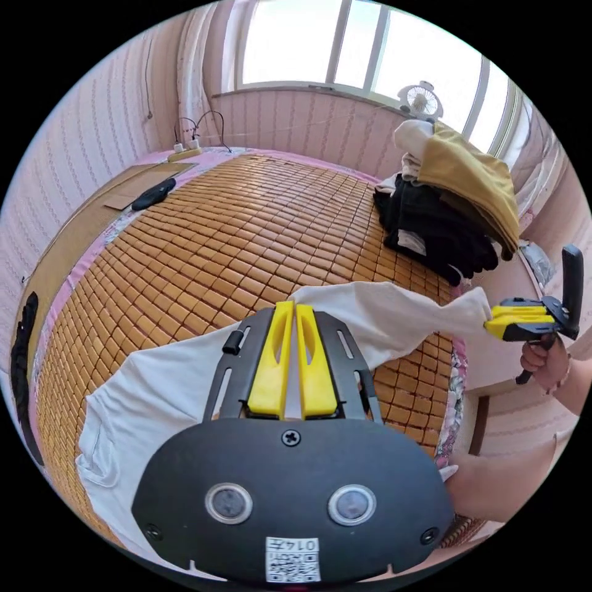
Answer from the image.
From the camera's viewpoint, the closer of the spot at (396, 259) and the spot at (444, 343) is the spot at (444, 343).
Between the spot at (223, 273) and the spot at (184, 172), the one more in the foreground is the spot at (223, 273).
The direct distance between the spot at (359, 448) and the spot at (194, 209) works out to 51.4 cm.
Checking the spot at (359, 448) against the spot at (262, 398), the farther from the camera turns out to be the spot at (262, 398).
